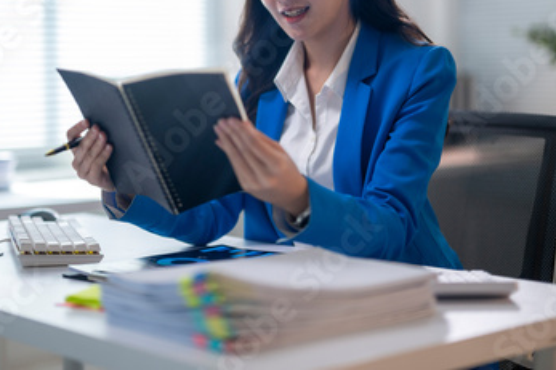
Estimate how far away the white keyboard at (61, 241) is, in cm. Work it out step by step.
Endpoints: (11, 244), (100, 245)
Real size ≈ 14.1 cm
Size in the image = √((100 − 11)² + (245 − 244)²) = 89 px
Focal length ≈ 850 px
Depth = focal length × real size / size in the image = 850 × 14.1 / 89 = 134.7 cm
